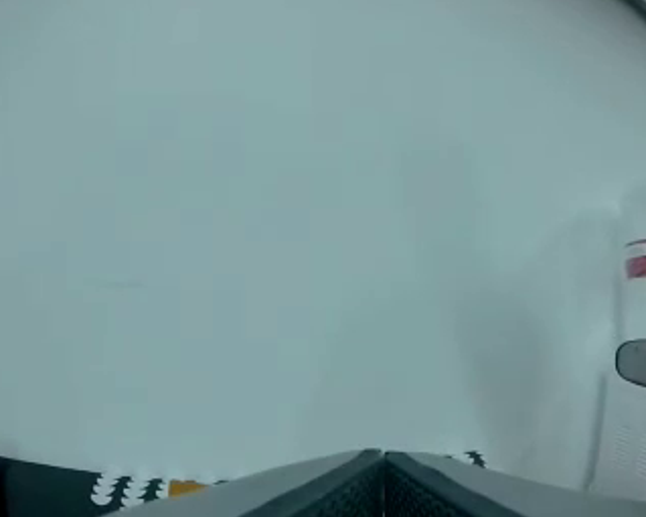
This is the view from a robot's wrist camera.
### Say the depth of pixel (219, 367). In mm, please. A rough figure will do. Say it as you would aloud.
Five hundred thirty-two millimetres.

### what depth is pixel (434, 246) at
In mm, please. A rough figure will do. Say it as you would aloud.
Six hundred fourteen millimetres.

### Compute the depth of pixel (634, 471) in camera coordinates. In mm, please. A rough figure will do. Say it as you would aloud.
Four hundred thirteen millimetres.

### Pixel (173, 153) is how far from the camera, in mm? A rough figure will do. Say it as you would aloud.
Five hundred ninety-two millimetres.

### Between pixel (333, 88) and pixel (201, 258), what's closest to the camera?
Pixel (201, 258).

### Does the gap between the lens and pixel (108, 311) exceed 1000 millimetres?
No.

